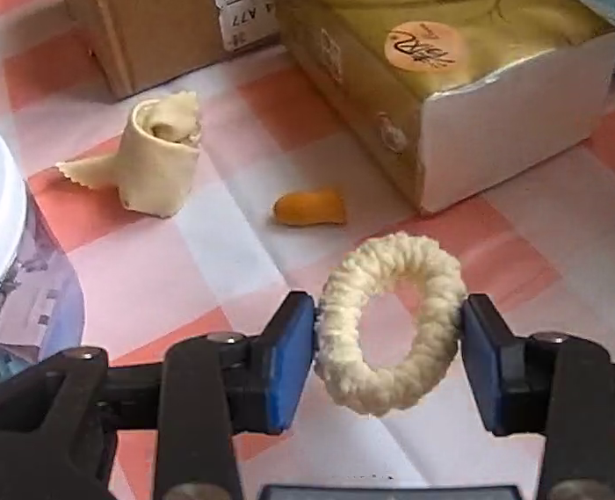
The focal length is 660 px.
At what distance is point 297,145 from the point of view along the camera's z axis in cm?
28.2

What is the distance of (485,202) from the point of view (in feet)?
0.831

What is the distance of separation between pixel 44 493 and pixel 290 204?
0.189 metres

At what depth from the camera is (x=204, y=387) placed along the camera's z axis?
9.0 centimetres

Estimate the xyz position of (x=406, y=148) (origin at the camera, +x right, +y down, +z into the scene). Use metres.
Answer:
(0.035, -0.036, 0.231)

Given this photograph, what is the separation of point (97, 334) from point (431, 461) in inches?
4.96

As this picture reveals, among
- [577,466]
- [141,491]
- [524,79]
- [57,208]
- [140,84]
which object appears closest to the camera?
[577,466]

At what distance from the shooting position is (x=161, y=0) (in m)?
0.278

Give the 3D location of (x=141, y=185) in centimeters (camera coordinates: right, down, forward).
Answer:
(-6.5, -2.4, 24.9)

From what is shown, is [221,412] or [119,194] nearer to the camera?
[221,412]

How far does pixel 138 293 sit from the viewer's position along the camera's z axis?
24.3 centimetres

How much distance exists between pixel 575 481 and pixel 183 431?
4.6cm

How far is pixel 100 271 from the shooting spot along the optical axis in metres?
0.251

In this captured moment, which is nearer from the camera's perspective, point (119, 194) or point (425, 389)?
point (425, 389)

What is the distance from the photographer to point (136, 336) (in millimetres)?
231

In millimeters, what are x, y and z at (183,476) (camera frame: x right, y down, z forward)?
(-14, 26, 71)

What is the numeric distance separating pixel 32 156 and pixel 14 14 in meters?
0.151

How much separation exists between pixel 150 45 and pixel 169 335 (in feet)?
0.470

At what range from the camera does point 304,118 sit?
0.960 feet

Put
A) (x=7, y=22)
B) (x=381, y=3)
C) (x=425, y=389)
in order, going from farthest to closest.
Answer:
(x=7, y=22)
(x=381, y=3)
(x=425, y=389)

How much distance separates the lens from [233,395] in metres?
0.106

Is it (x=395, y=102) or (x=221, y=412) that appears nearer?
(x=221, y=412)

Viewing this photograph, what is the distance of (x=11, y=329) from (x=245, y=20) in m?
0.192
